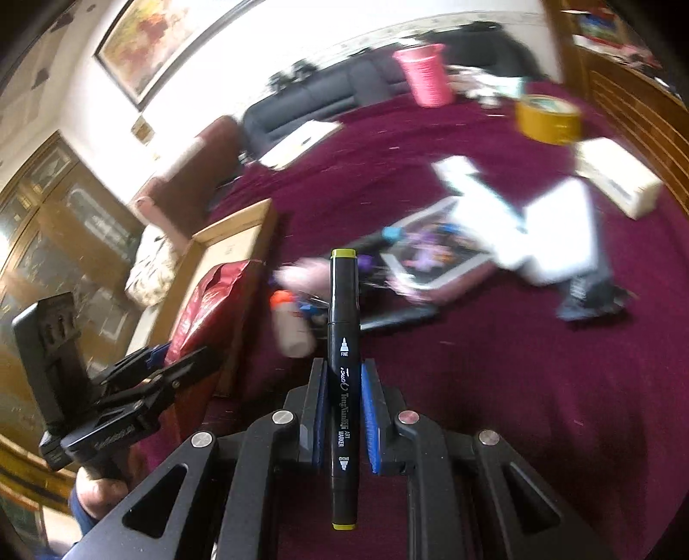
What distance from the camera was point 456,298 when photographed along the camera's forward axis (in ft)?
0.684

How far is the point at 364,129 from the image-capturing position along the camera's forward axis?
0.485 meters

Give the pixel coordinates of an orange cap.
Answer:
(283, 297)

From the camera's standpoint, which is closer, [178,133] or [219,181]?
[219,181]

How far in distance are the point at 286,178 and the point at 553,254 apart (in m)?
0.497

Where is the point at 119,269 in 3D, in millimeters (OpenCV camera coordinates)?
(-2587, -313, 2280)

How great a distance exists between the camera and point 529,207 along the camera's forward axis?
0.706ft

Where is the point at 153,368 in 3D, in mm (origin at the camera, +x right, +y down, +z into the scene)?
(-162, 63, 181)

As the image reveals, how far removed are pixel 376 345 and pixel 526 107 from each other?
0.396 meters

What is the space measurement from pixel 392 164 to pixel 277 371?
1.082ft

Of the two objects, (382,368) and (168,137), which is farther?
(168,137)

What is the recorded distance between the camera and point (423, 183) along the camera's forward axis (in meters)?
0.306

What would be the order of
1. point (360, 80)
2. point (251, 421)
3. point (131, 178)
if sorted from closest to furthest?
point (251, 421) → point (360, 80) → point (131, 178)

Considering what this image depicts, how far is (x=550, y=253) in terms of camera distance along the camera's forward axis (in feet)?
0.492

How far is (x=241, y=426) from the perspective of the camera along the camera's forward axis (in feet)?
0.768

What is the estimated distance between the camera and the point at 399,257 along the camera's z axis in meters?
0.210

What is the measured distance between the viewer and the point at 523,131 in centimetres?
27.4

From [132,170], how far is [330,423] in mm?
3263
